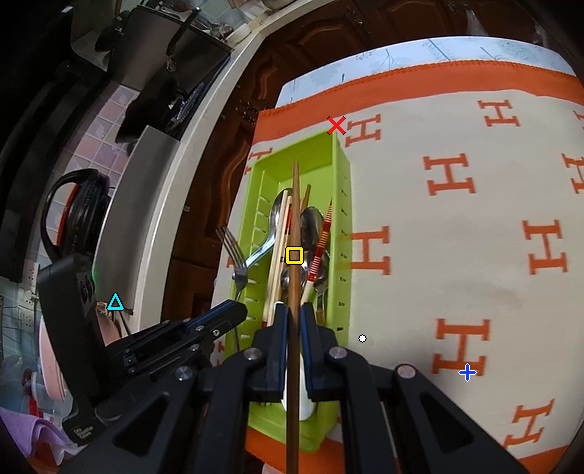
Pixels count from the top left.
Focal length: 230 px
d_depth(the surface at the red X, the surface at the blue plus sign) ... 149 mm
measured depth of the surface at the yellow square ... 142 mm
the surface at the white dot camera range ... 175 mm
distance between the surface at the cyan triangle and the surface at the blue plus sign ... 476 mm
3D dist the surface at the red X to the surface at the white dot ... 257 mm
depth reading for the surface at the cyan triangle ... 292 mm
